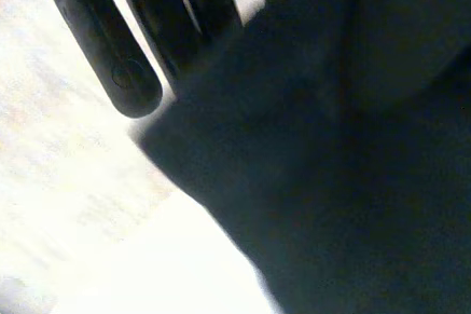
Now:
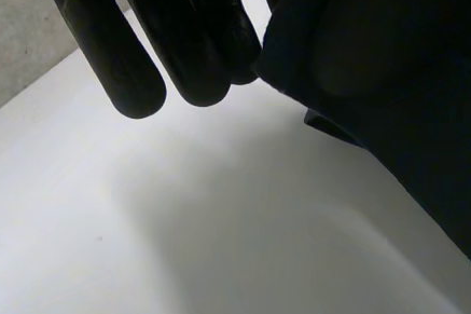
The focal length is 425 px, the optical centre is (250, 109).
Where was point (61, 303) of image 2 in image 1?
out of view
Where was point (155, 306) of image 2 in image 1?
out of view
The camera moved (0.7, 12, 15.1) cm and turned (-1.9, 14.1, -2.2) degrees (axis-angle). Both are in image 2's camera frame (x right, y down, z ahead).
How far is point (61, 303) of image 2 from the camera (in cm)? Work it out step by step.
In image 1: out of view, so can't triangulate
Depth by eye: about 27.1 cm
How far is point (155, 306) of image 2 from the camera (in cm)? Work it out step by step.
In image 1: out of view, so can't triangulate
Depth by eye: about 24.4 cm
